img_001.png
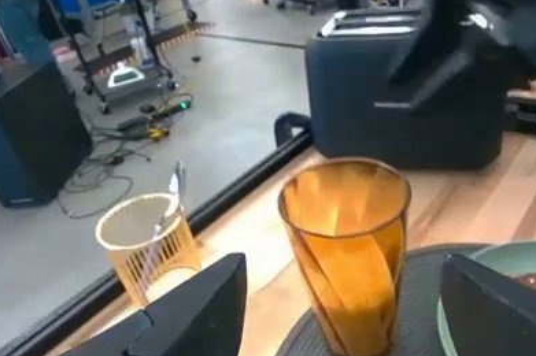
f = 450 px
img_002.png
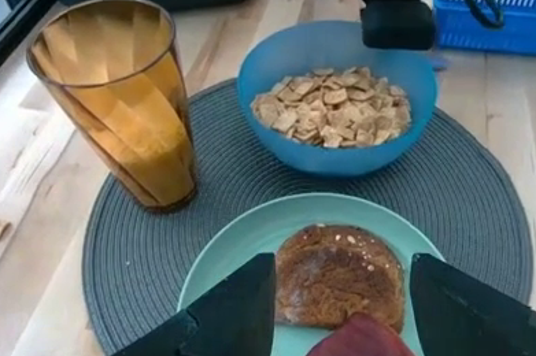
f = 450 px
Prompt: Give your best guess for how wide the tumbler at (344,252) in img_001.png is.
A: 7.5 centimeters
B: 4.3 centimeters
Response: A

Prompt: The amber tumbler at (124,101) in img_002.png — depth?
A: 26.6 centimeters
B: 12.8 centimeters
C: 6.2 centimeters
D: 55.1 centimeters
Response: A

